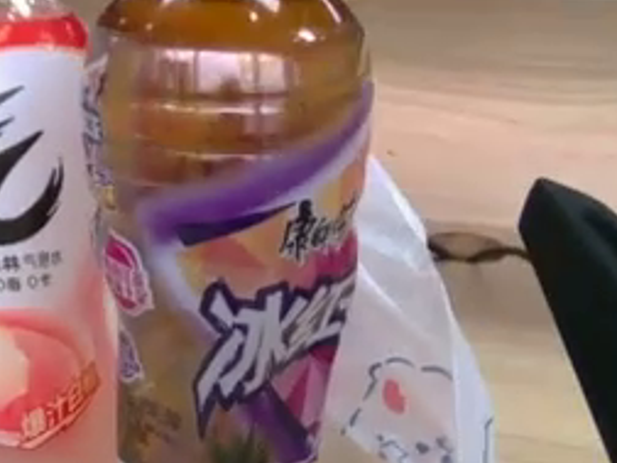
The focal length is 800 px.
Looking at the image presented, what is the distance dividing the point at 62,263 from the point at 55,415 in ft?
0.179

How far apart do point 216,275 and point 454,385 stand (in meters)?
0.112

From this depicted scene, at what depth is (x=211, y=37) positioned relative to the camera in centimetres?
15.8

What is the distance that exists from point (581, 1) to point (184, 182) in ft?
1.306

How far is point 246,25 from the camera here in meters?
0.159

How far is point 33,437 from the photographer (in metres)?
0.257

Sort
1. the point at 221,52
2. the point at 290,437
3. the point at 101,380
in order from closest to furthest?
the point at 221,52
the point at 290,437
the point at 101,380

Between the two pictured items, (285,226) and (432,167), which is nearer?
(285,226)

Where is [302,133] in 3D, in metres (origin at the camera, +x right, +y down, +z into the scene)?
(-0.002, -0.019, 0.160)

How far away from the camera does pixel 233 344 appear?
0.568 ft

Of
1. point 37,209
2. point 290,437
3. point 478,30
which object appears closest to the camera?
point 290,437

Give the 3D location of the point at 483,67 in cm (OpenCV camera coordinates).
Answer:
(10.2, -9.9, 51.5)

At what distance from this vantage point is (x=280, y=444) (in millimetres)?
195

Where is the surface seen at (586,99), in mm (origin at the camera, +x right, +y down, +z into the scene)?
(161, -79, 517)

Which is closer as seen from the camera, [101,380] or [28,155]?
[28,155]

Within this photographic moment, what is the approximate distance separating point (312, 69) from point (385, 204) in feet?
0.465

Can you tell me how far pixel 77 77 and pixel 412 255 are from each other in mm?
128

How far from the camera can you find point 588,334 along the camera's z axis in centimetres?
11.3

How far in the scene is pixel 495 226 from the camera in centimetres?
55.4

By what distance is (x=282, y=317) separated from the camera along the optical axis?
17.4 centimetres

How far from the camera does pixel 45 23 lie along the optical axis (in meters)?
0.225

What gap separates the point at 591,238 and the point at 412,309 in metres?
0.163

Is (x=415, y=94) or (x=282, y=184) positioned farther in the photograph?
(x=415, y=94)
